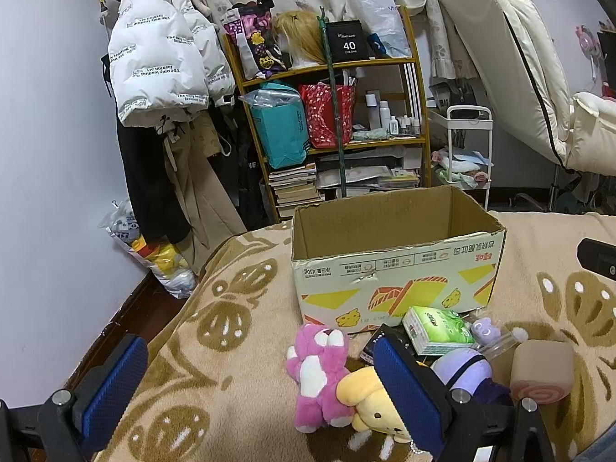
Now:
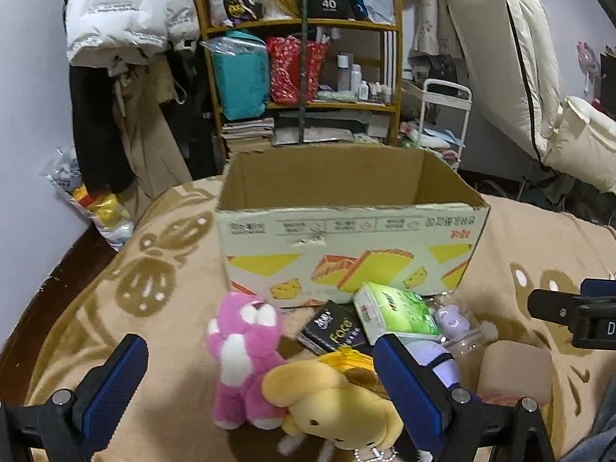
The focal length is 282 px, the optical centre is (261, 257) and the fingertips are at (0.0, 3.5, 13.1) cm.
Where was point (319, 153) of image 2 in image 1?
[363, 202]
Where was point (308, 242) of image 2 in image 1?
[364, 279]
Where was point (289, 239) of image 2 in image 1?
[349, 278]
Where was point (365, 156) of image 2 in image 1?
[401, 200]
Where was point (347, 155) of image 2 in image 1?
[386, 202]
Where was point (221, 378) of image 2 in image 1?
[301, 392]
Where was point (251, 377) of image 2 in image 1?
[327, 387]
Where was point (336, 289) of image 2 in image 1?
[388, 315]
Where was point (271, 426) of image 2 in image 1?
[343, 424]
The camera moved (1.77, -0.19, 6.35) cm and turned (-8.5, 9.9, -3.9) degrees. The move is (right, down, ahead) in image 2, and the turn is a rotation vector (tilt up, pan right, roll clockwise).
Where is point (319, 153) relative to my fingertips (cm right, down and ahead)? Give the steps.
In image 1: (363, 202)
Lens distortion: too large to triangulate
Depth ≈ 30.9 cm
Right of the camera ≈ 6.9 cm
Down from the camera ≈ -12.2 cm
Offset = (right, down, depth) − fingertips = (6.9, -12.2, 30.9) − (0.0, 3.5, 13.1) = (6.9, -15.7, 17.8) cm
Between the fingers? no
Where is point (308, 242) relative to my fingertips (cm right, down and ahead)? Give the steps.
In image 1: (364, 279)
Lens distortion: small
Corrected for the turn = (364, 279) rotated by (8.5, -9.9, 3.9) degrees = (311, 242)
Parallax in x = 311 − 308 = 3 px, too small to triangulate
Depth ≈ 21.8 cm
Right of the camera = (x − centre x) × depth / focal length = (308 − 261) × 21.8 / 282 = 3.6 cm
Down from the camera = (y − centre y) × depth / focal length = (242 − 257) × 21.8 / 282 = -1.2 cm
Offset = (right, down, depth) − fingertips = (3.6, -1.2, 21.8) − (0.0, 3.5, 13.1) = (3.6, -4.7, 8.7) cm
Between the fingers? no
